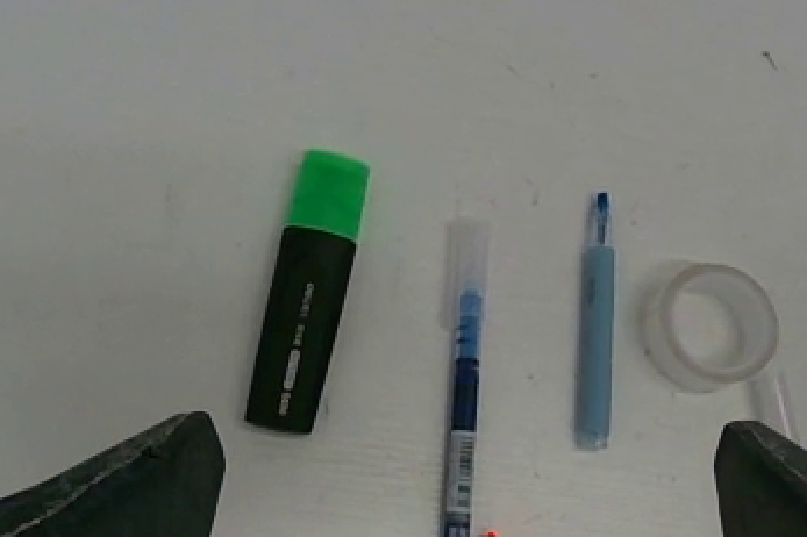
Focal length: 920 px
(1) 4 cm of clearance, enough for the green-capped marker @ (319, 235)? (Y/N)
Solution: Y.
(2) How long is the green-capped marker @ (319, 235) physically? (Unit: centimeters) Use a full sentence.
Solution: End to end, the green-capped marker @ (319, 235) spans about 10.4 cm.
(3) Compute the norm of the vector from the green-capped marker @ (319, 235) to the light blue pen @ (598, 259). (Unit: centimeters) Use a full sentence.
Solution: As the crow flies, the green-capped marker @ (319, 235) to the light blue pen @ (598, 259) is 11.1 cm.
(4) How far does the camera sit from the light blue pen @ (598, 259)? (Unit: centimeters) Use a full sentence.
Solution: The light blue pen @ (598, 259) has a depth from the camera of 36.8 cm.
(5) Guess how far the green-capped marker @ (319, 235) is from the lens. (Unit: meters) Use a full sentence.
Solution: The green-capped marker @ (319, 235) lies at roughly 0.334 m from the camera.
